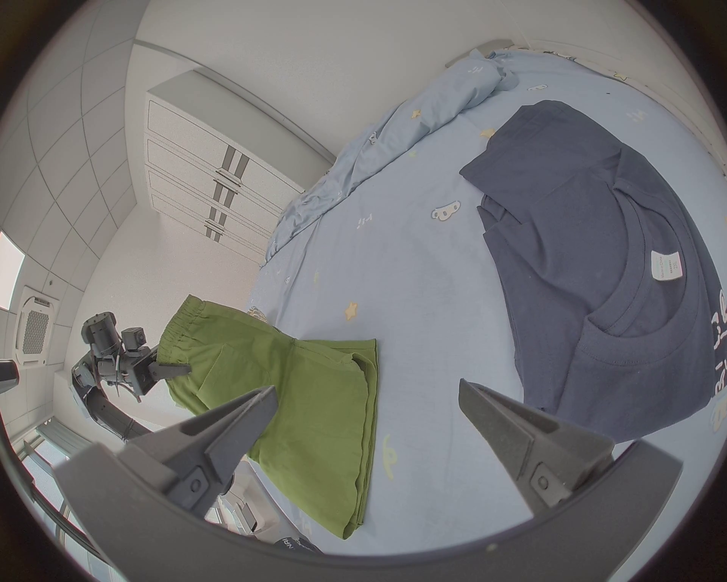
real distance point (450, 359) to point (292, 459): 30 cm
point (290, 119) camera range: 122 cm
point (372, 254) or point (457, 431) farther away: Point (372, 254)
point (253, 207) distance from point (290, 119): 81 cm
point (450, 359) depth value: 19 cm
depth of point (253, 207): 152 cm
